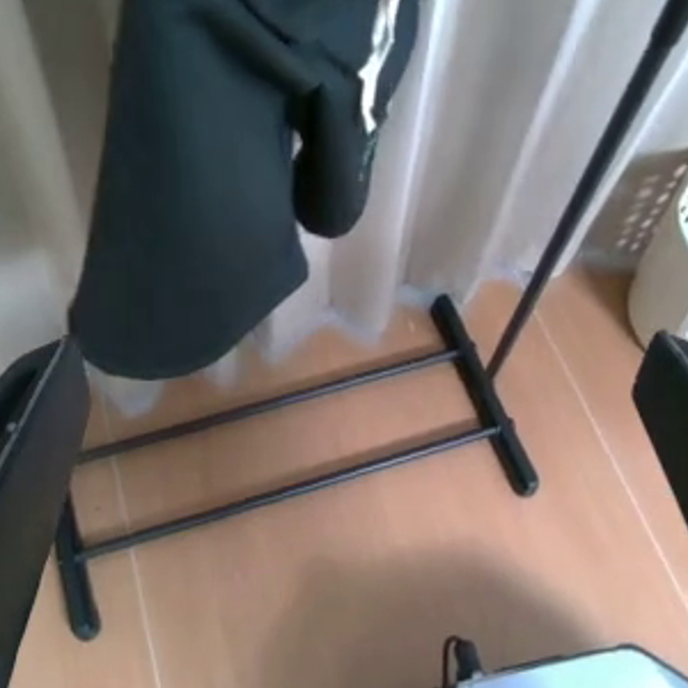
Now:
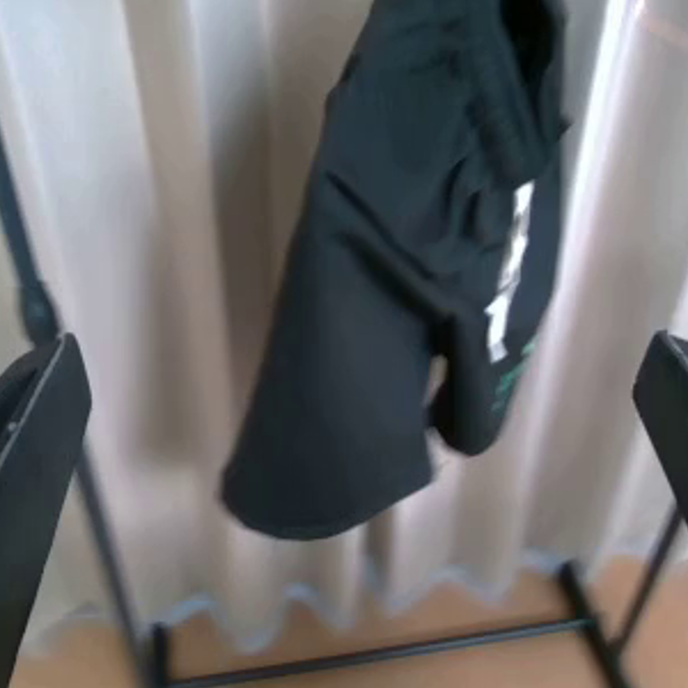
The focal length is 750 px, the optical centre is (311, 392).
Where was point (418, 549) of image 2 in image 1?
[295, 300]
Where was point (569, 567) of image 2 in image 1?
[445, 300]
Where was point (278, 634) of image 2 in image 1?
[162, 393]
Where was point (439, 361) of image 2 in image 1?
[296, 131]
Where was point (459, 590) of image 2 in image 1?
[338, 332]
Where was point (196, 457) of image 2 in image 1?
[44, 239]
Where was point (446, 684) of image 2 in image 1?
[330, 425]
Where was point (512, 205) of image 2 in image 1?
out of view
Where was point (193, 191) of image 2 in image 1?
out of view
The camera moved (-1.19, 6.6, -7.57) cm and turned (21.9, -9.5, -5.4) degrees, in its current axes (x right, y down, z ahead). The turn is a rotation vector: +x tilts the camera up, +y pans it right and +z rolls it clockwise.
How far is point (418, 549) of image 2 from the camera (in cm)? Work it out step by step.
Match in image 1: (295, 300)
Lens distortion: small
With the camera's turn undone = (295, 300) rotated by (-21.9, 9.5, 5.4) degrees = (418, 597)
Disparity in y = 597 − 549 = 48 px
Pixels from centre = 597 − 392 = 205 px
Depth = (focal length × move down − pixels from centre × move ahead) ÷ disparity = (750 × 6.6 − 205 × (-7.57)) ÷ 48 = (4950 − (-1551.85)) ÷ 48 = 6501.85 ÷ 48 = 135.5 cm
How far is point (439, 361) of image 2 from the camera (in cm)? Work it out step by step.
Match in image 1: (296, 131)
Lens distortion: small
With the camera's turn undone = (296, 131) rotated by (-21.9, 9.5, 5.4) degrees = (430, 432)
Disparity in y = 432 − 361 = 71 px
Pixels from centre = 432 − 392 = 40 px
Depth = (focal length × move down − pixels from centre × move ahead) ÷ disparity = (750 × 6.6 − 40 × (-7.57)) ÷ 71 = (4950 − (-302.8)) ÷ 71 = 5252.8 ÷ 71 = 74.0 cm
